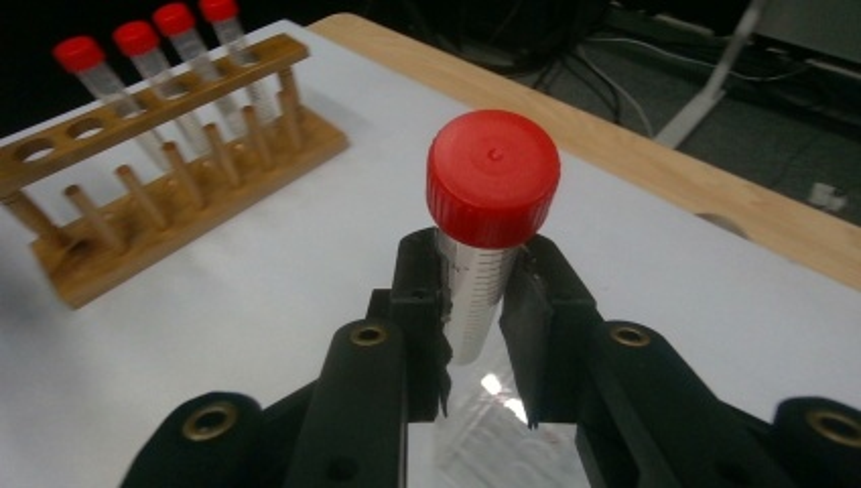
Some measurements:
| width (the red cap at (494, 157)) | 0.018 m. |
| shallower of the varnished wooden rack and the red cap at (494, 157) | The red cap. |
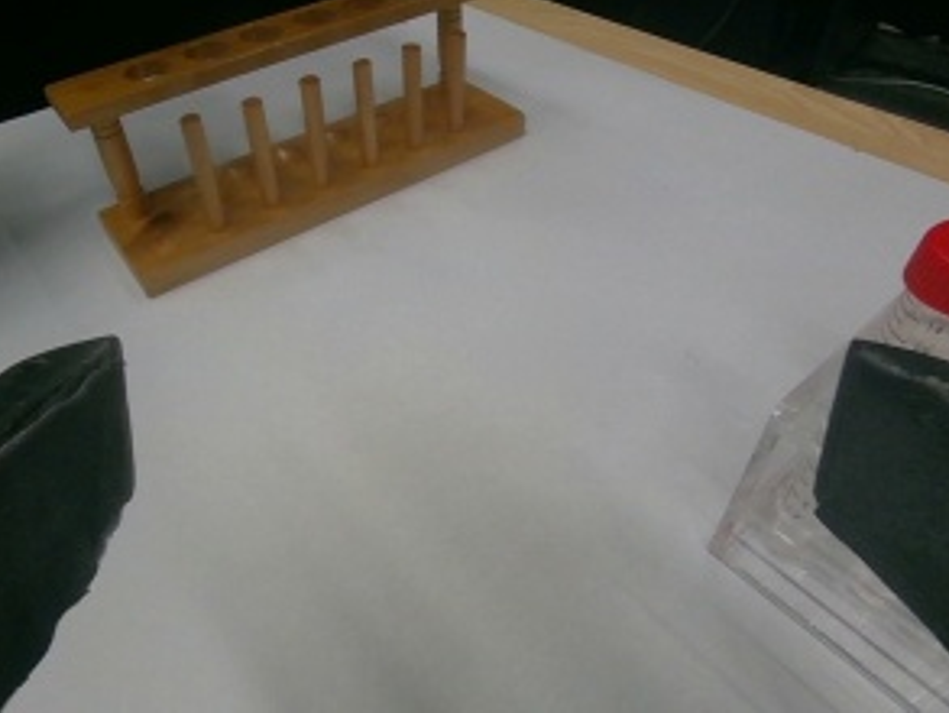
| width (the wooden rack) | 0.104 m. |
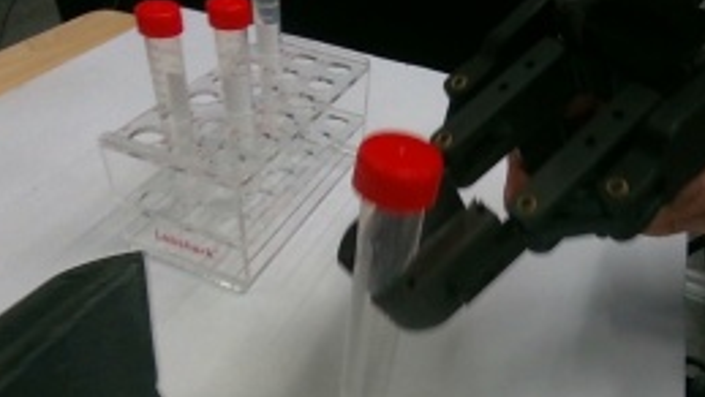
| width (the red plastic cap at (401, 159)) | 0.021 m. |
